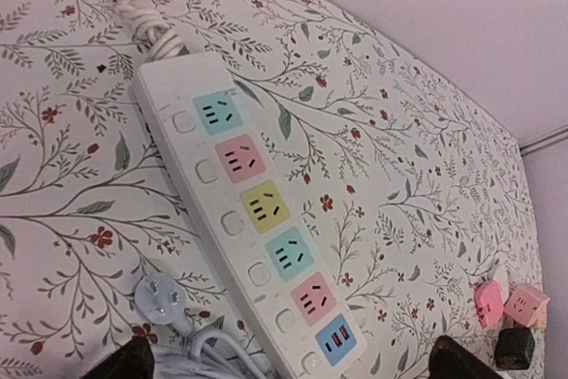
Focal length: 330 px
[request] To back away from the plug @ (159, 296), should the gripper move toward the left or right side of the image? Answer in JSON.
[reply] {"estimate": "right"}
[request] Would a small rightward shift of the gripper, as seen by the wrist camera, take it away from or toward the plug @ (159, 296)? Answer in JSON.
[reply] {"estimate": "away from"}
